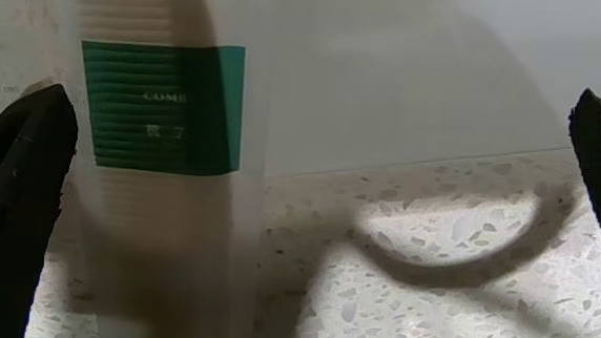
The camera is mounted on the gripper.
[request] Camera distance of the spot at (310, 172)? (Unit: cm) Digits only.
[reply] 16.1
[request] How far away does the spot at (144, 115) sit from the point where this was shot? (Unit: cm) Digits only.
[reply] 12.8
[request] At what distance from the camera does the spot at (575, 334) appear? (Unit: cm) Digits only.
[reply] 18.9
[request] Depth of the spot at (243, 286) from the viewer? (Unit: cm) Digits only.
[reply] 16.4
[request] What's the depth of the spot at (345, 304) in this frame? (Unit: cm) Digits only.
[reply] 17.4
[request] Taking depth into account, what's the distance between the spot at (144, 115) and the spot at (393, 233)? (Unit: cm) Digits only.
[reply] 6.5
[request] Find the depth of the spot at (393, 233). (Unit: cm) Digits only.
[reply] 16.0
